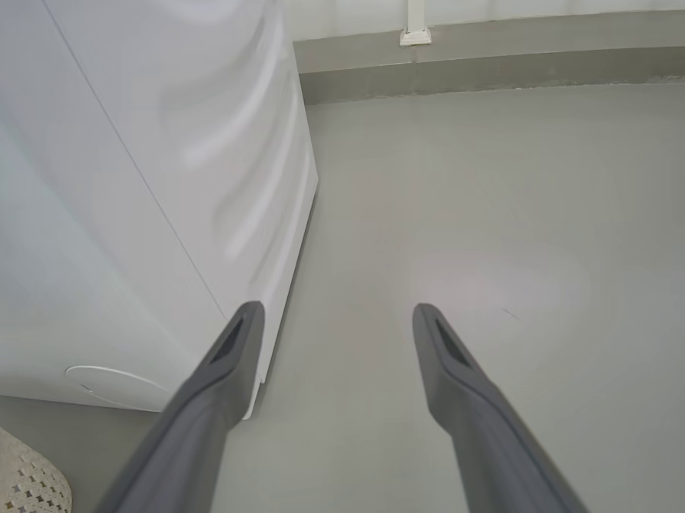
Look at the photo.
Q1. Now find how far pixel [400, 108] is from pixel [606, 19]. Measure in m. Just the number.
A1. 0.477

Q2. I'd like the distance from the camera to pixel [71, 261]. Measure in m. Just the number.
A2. 0.190

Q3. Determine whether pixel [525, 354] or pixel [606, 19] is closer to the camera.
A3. pixel [525, 354]

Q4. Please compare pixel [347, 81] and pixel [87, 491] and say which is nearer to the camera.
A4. pixel [87, 491]

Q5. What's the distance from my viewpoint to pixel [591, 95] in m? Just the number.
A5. 0.683

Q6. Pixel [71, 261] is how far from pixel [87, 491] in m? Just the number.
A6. 0.288

